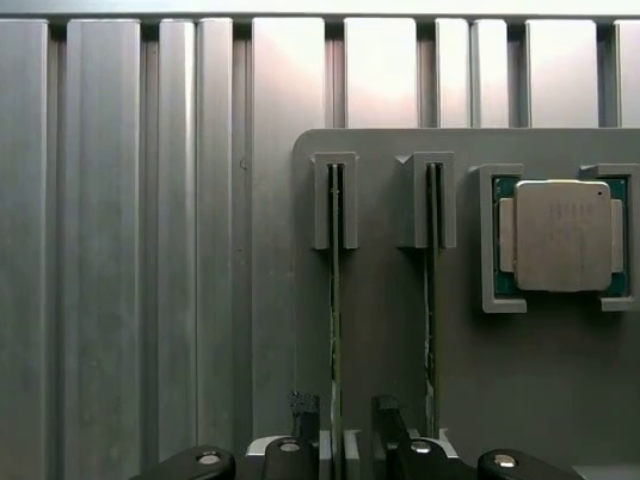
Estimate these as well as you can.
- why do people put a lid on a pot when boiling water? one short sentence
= A lid traps heat, so the water boils faster.
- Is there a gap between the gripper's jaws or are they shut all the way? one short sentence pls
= The jaws are open, with a gap between them.
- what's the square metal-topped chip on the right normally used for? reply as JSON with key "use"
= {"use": "it's a computer processor, used to run programs and do calculations"}
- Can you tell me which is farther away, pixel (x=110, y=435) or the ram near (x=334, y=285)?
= pixel (x=110, y=435)
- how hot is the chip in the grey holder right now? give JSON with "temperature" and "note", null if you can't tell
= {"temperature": null, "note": "can't tell the chip's temperature from a photo"}
